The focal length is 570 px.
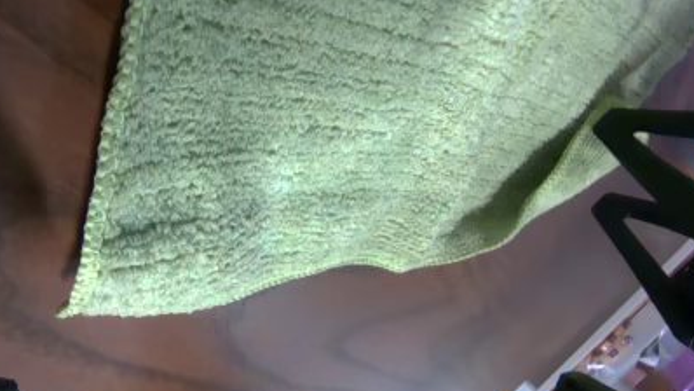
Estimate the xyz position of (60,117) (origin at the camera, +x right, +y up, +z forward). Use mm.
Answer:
(-53, 14, 99)

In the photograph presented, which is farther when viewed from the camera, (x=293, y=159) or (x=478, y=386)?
(x=478, y=386)

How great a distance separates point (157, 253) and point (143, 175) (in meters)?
0.02

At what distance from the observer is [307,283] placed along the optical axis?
20.8 cm

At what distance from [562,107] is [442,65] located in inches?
4.24

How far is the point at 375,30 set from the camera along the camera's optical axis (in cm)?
14.2

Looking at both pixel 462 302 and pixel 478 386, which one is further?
pixel 478 386

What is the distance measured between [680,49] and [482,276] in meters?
0.16

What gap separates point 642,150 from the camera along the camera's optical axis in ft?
0.86

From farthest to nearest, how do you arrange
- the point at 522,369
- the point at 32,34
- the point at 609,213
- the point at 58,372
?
the point at 522,369
the point at 609,213
the point at 58,372
the point at 32,34

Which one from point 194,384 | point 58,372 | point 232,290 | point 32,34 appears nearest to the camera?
point 32,34

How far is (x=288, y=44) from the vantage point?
0.410ft

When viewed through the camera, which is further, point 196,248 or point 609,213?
point 609,213

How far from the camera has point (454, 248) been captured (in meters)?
0.27

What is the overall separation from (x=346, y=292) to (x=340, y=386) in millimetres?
107

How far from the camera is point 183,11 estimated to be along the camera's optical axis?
0.10 meters

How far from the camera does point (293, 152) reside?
150 millimetres

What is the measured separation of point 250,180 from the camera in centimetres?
14.3

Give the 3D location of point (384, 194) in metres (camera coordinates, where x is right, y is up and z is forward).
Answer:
(0.012, 0.000, 0.199)

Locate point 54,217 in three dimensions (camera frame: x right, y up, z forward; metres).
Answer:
(-0.061, -0.005, 0.112)

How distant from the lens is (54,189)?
0.11 meters

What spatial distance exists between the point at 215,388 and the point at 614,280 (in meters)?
0.71

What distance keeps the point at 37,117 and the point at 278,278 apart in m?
0.11
